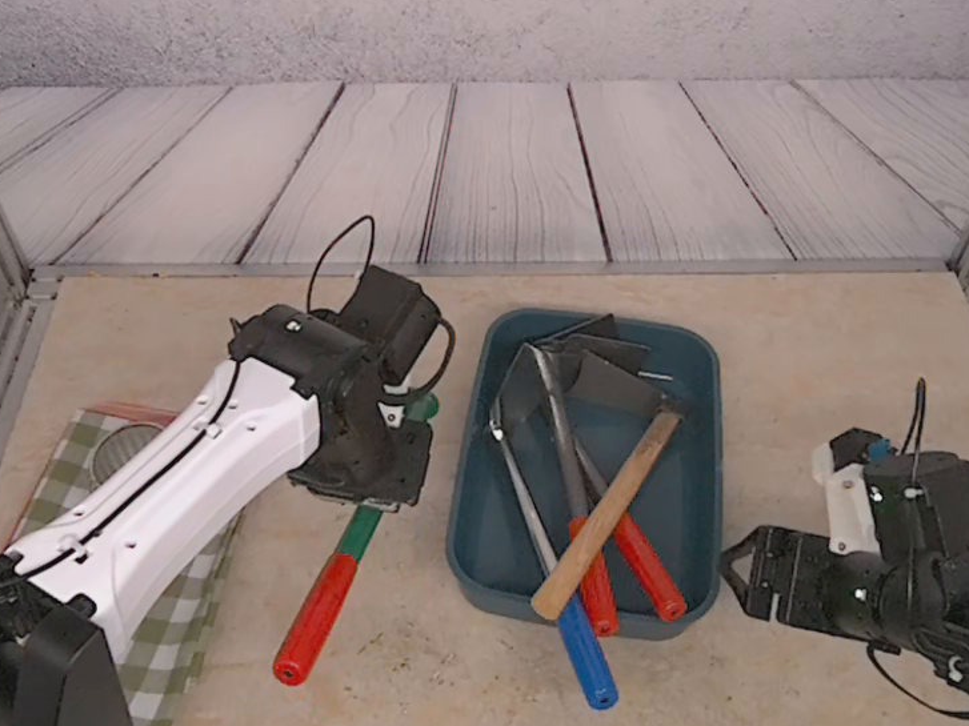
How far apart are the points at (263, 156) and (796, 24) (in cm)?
58.8
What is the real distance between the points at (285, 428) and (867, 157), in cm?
87.3
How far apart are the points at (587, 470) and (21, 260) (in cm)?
75.1
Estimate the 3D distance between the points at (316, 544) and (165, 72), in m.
0.521
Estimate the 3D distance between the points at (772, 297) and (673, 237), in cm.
13.8
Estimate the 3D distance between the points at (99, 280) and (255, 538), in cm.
44.1
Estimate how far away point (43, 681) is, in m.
0.443
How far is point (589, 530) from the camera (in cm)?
87.4
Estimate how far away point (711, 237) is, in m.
1.245
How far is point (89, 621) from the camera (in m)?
0.461
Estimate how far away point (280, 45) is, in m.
1.047
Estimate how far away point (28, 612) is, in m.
0.491
